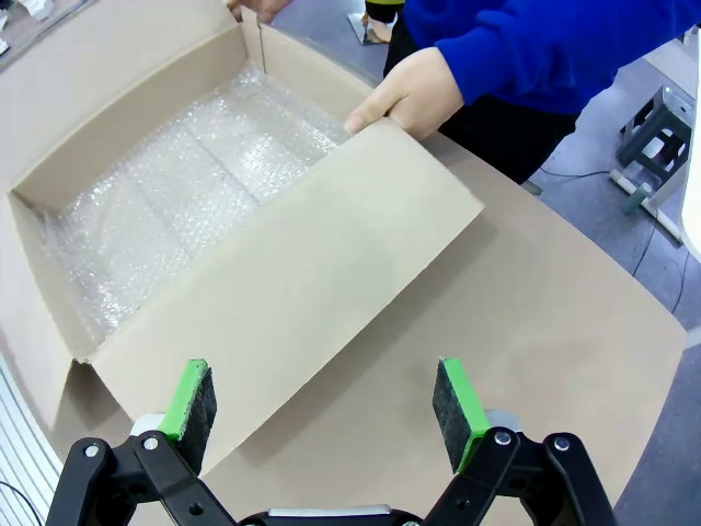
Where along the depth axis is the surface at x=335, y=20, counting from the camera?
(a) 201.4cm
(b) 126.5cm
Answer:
(a)
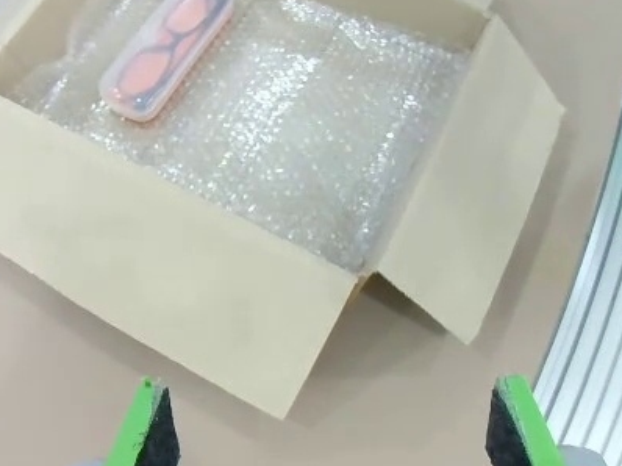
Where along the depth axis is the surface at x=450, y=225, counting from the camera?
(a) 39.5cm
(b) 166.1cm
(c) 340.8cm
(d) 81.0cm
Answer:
(a)
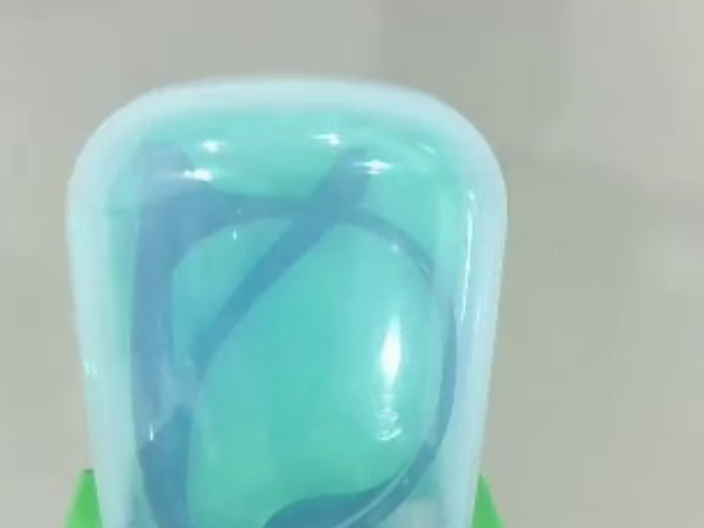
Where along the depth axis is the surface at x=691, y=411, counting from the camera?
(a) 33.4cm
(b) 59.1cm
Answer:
(a)
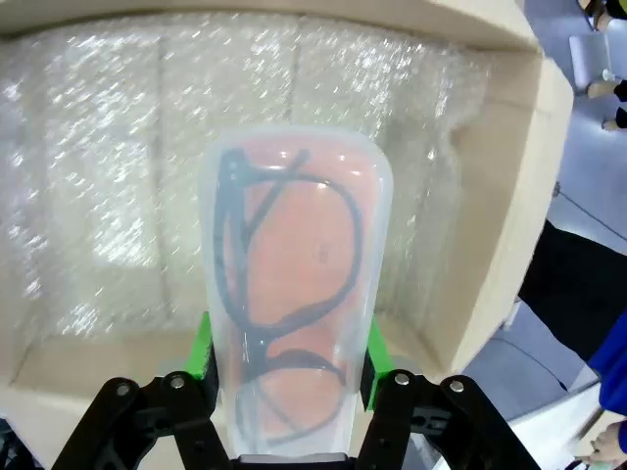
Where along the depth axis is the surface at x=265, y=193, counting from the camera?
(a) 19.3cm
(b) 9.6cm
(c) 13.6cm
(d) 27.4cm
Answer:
(b)
